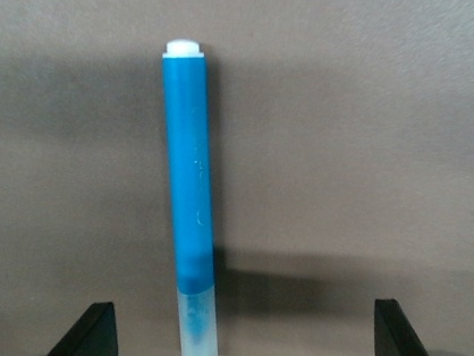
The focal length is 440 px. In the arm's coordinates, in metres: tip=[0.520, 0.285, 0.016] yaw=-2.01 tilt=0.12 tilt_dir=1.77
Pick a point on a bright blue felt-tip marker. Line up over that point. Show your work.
Bright blue felt-tip marker: at (183, 62)
Spot straight below the gripper: (253, 282)
Offset right in the picture ≈ -0.022 m
Offset up in the picture ≈ 0.091 m
Picture right, in the arm's axes = (cos(yaw), sin(yaw)) = (cos(-2.01), sin(-2.01)) = (-0.425, -0.905)
Picture up, in the arm's axes = (-sin(yaw), cos(yaw)) = (0.905, -0.425)
Move = offset right × picture right + offset up × picture up = -0.022 × (-0.425, -0.905) + 0.091 × (0.905, -0.425) = (0.092, -0.019) m
Goal = tip + move = (0.520, 0.285) + (0.092, -0.019) = (0.612, 0.266) m
Distance to move = √(0.092² + (-0.019)²) = 0.094 m
Lined up to begin with (within 0.02 m)? 0.094 ≥ 0.02, so no
